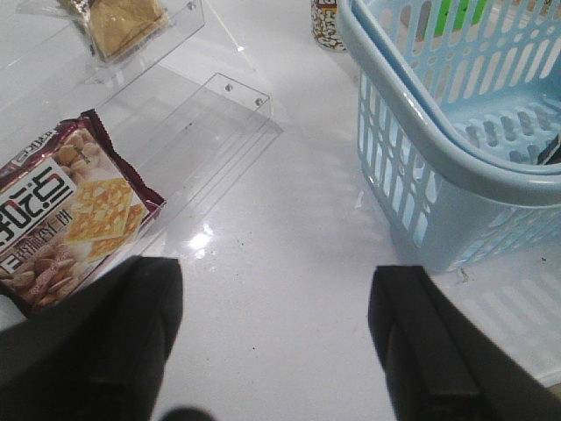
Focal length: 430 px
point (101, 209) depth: 14.4 inches
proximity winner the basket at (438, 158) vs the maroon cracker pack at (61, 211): the basket
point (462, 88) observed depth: 18.2 inches
